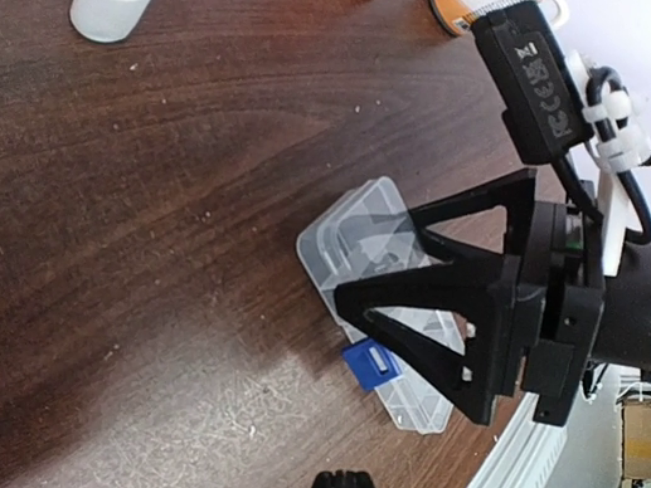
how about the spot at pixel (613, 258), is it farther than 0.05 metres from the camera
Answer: yes
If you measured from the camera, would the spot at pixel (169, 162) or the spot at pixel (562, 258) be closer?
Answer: spot at pixel (562, 258)
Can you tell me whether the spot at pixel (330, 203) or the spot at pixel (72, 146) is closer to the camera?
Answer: spot at pixel (72, 146)
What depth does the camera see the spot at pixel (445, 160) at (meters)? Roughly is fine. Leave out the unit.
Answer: 0.30
